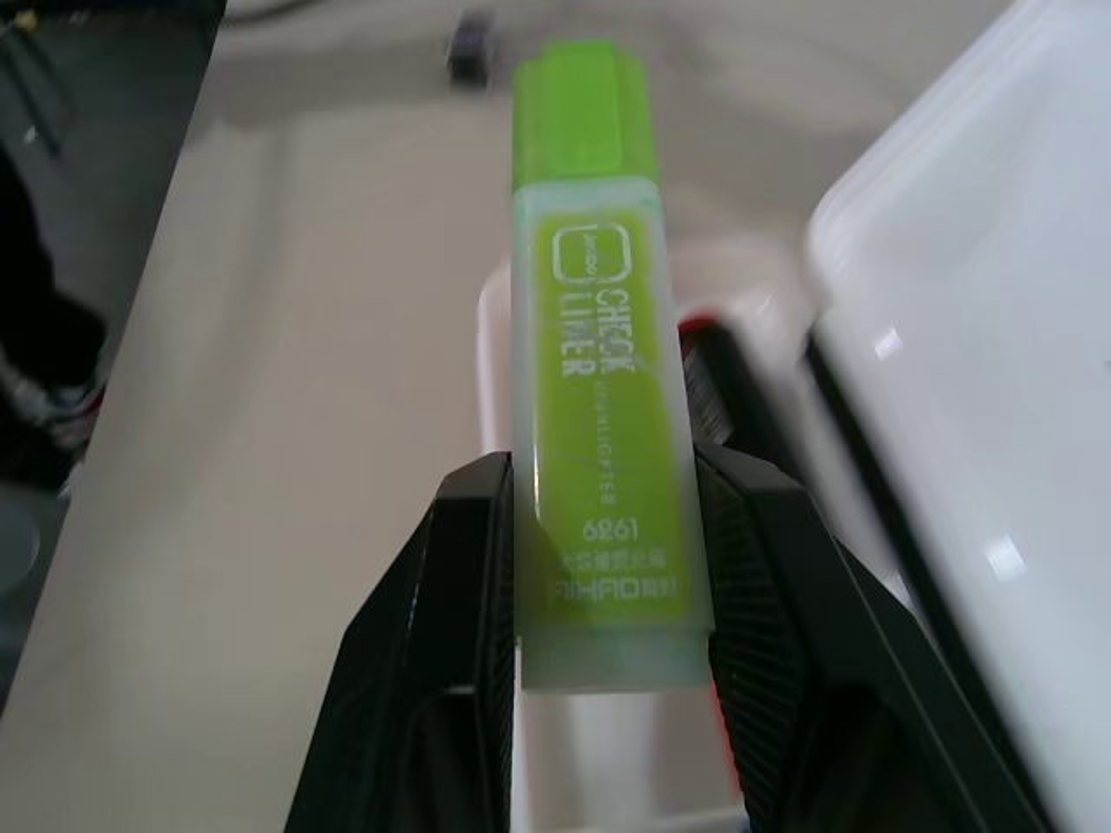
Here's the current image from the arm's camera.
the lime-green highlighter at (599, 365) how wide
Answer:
2.4 cm
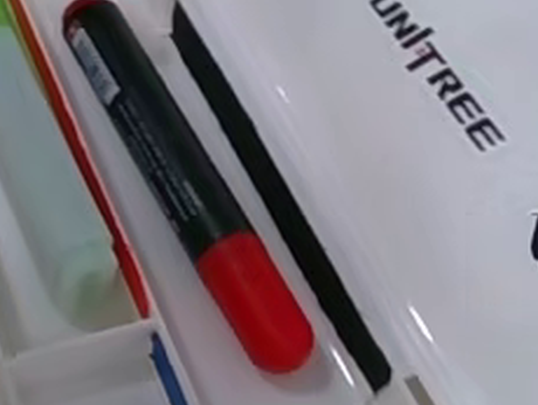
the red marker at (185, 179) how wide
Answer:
1.7 cm
